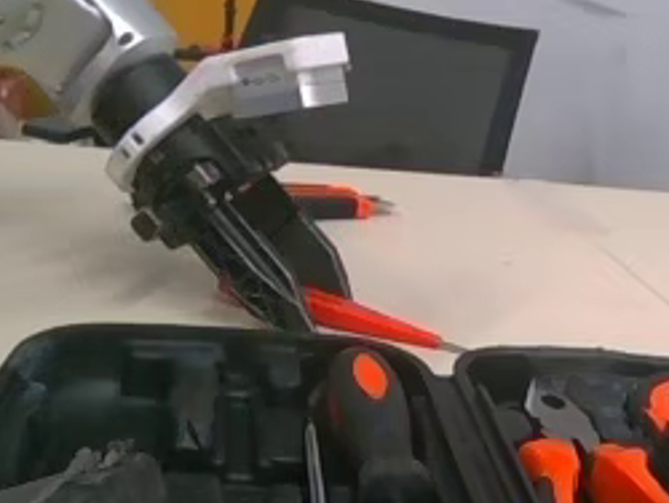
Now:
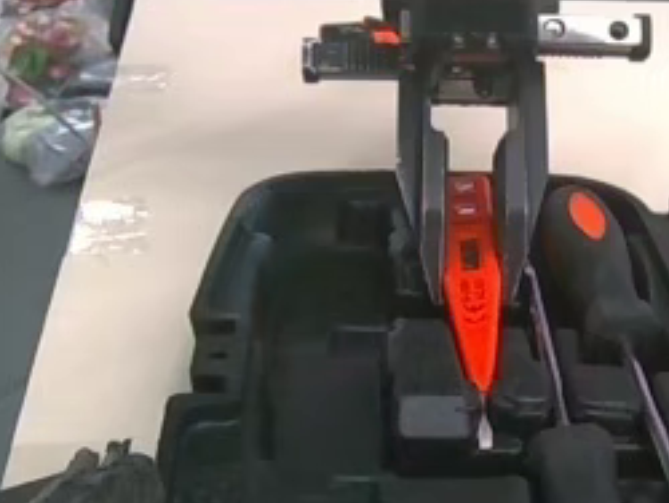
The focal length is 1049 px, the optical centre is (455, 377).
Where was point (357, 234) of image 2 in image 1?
[139, 387]
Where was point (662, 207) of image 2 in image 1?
[445, 370]
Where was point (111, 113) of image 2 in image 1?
out of view
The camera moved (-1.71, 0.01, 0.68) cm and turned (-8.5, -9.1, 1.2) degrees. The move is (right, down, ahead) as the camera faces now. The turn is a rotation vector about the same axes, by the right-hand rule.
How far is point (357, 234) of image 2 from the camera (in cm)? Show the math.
Match in image 1: (139, 387)
Lens distortion: small
Corrected for the turn = (139, 387) rotated by (8.5, 9.1, -1.2) degrees = (311, 237)
Parallax in x = 311 - 357 = -46 px
Pixels from centre = 311 - 455 = -144 px
Depth = (focal length * move right - pixels from centre * move ahead) / parallax = (1049 * (-1.71) - (-144) * 0.68) / (-46) = (-1793.79 - (-97.92)) / (-46) = -1695.87 / (-46) = 36.9 cm
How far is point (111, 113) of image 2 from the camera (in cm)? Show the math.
Match in image 1: out of view, so can't triangulate
Depth: about 50.0 cm
